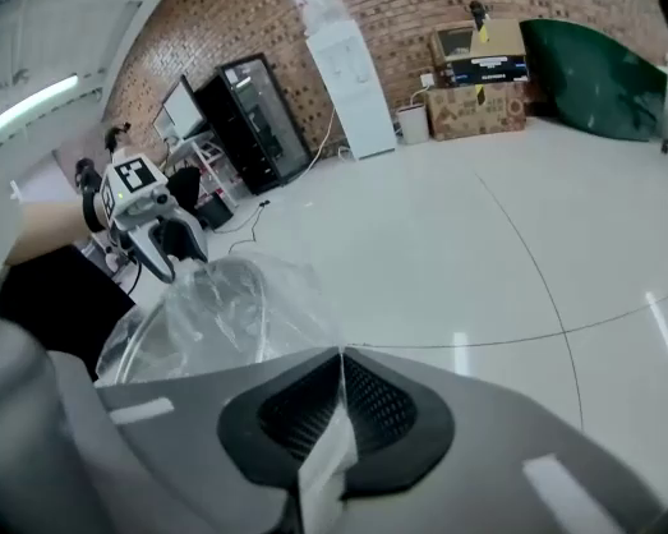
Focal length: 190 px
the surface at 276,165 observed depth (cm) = 138.1
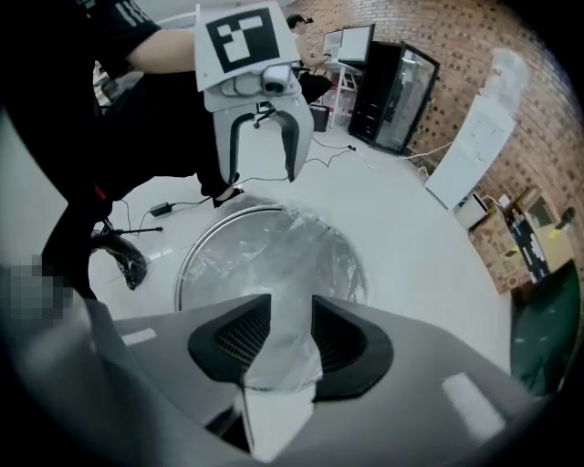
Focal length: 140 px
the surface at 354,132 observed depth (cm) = 125.5
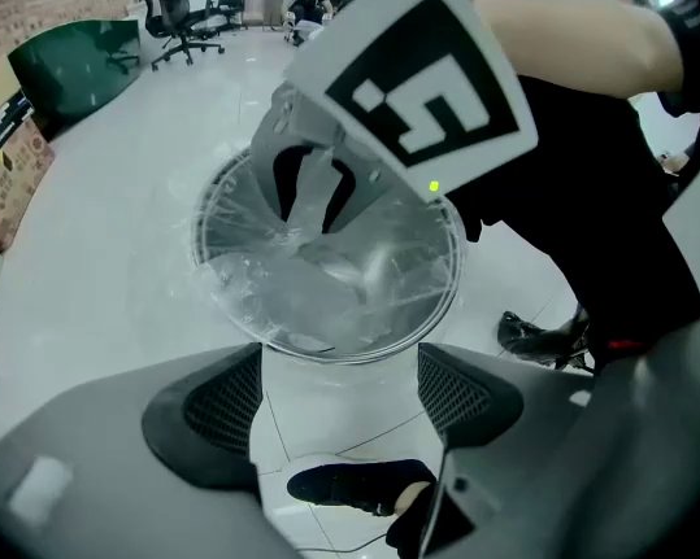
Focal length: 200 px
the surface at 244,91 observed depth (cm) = 63.9
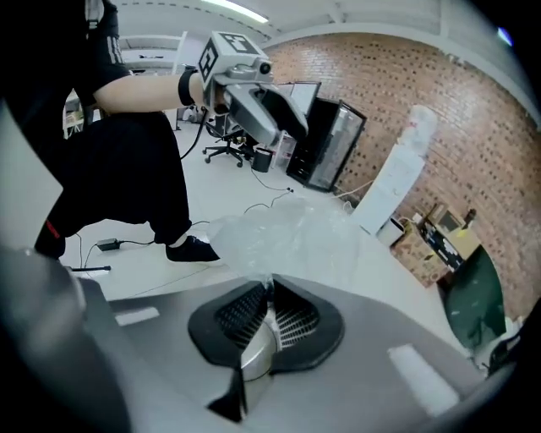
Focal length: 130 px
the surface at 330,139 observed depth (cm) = 120.0
